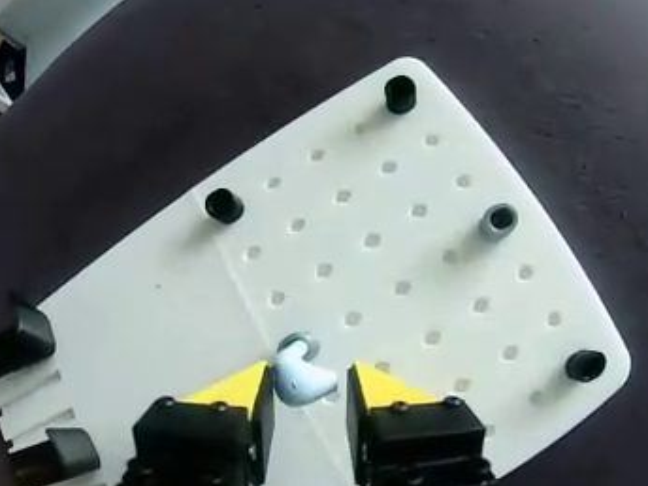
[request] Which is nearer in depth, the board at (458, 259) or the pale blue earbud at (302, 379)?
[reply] The pale blue earbud
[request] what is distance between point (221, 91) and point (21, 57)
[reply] 69.9 inches
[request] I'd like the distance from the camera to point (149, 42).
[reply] 7.9 inches
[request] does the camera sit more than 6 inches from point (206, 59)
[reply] Yep
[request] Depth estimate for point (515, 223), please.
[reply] 4.8 inches
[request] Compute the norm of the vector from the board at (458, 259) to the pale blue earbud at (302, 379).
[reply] 2.7 inches
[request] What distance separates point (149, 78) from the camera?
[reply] 7.6 inches
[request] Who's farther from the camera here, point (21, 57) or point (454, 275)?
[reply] Point (21, 57)
